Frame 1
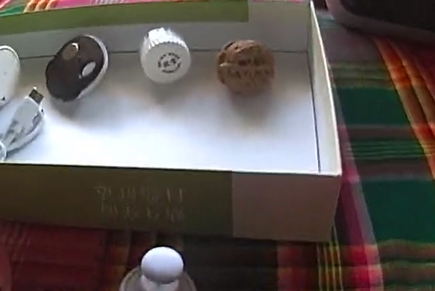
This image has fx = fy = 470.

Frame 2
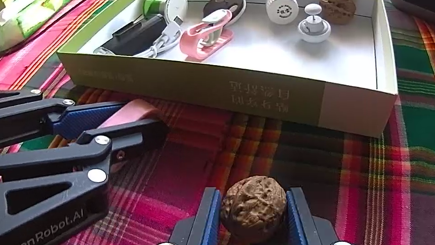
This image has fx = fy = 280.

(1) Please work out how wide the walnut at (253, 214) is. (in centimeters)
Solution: I'd say 2.9 centimeters.
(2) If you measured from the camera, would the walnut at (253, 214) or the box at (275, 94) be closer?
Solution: It looks like the walnut is nearer.
